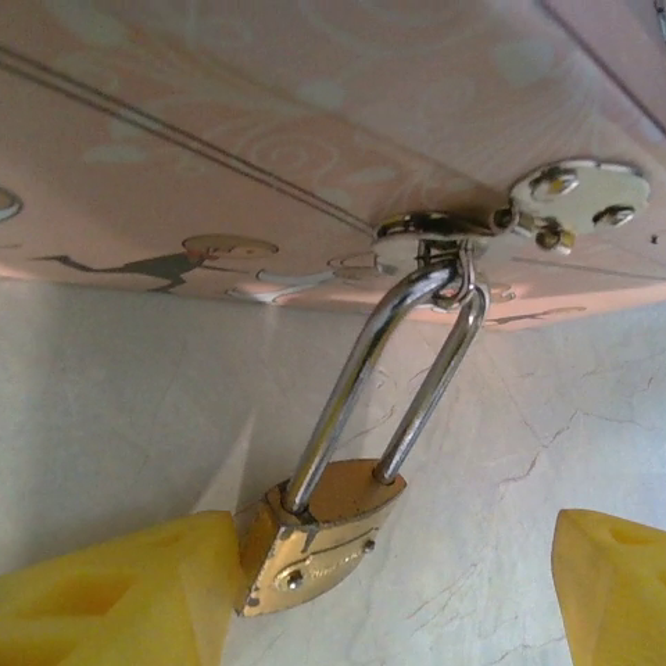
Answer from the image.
Suppose the hasp at (433, 222) and the padlock at (318, 534) trade spots. Would the hasp at (433, 222) then be the one farther right in the image?
no
After exchanging the two side halves of this picture, would the left half contain the hasp at (433, 222)?
yes
